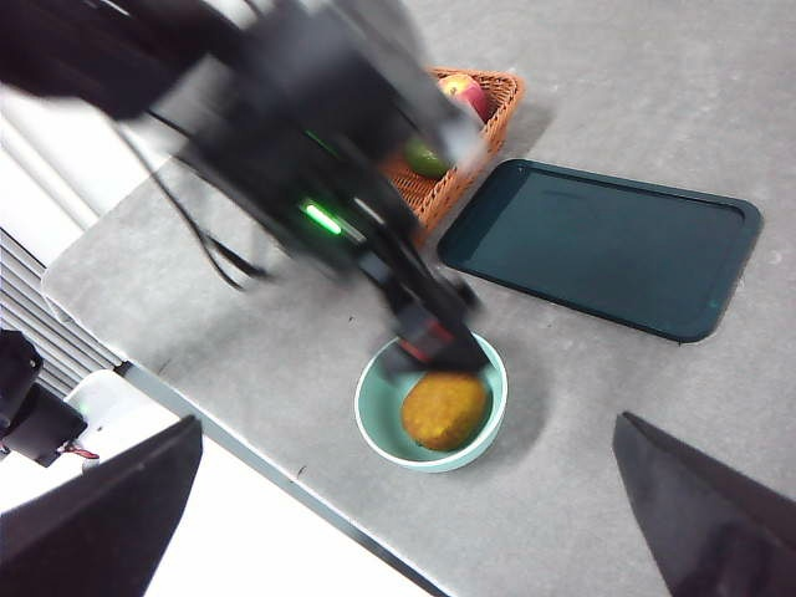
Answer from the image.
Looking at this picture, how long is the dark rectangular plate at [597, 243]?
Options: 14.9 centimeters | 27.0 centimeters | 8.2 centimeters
27.0 centimeters
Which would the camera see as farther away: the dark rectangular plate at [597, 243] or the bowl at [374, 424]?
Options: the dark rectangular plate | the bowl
the dark rectangular plate
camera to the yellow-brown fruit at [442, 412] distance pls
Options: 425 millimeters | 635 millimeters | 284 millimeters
425 millimeters
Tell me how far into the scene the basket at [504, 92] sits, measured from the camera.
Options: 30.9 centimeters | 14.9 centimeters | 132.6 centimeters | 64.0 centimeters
64.0 centimeters
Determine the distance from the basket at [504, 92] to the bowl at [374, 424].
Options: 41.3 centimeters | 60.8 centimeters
41.3 centimeters
